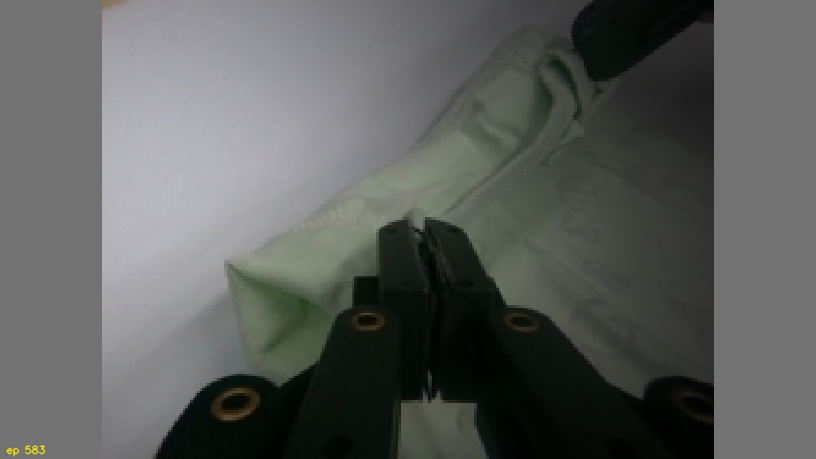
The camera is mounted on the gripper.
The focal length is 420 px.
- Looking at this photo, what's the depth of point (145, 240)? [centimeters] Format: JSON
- {"value_cm": 15.4}
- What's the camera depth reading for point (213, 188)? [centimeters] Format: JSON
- {"value_cm": 17.0}
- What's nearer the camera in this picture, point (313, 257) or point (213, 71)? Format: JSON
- {"value": "point (313, 257)"}
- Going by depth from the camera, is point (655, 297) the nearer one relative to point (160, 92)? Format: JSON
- {"value": true}
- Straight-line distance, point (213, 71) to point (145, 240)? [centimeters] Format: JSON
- {"value_cm": 10.9}
